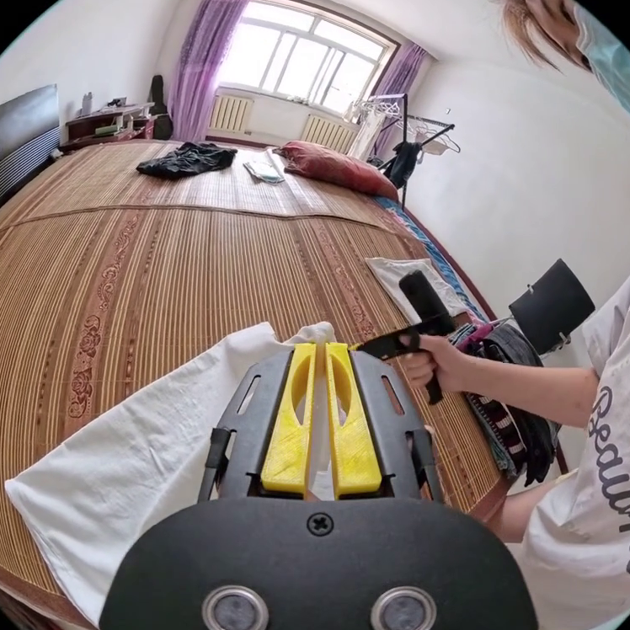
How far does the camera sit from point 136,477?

0.262 metres.

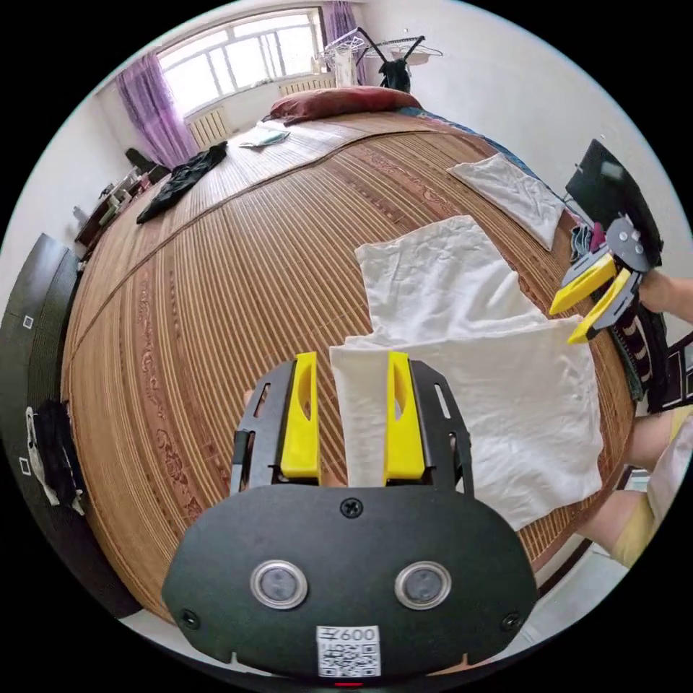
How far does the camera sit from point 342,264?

0.318 metres.

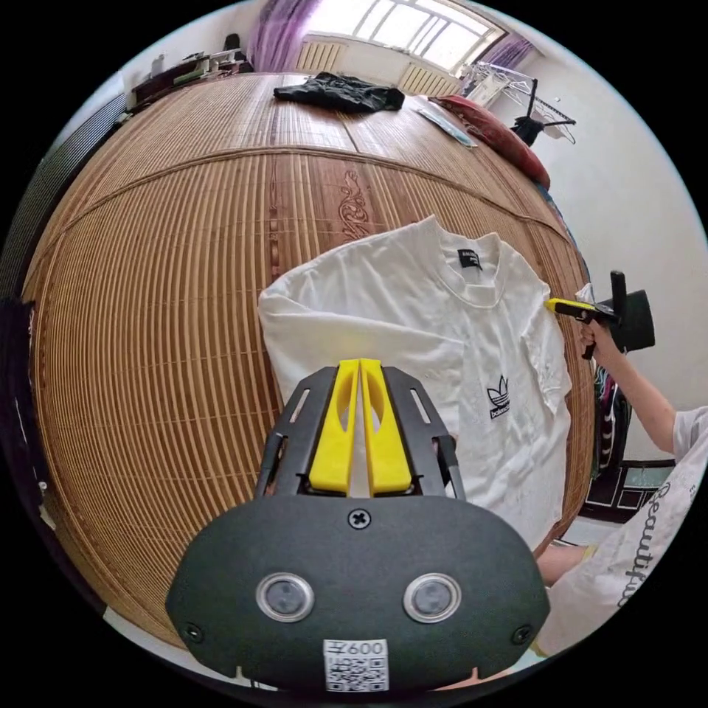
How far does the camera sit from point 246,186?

0.202 metres.

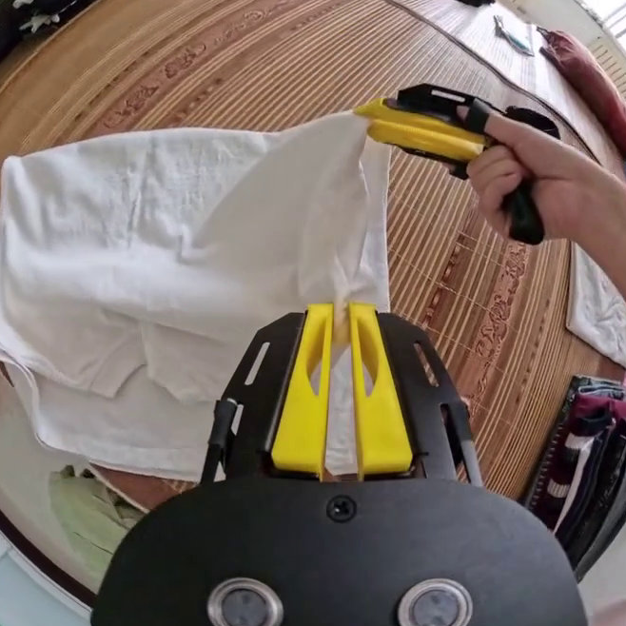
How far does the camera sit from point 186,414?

0.301 metres.

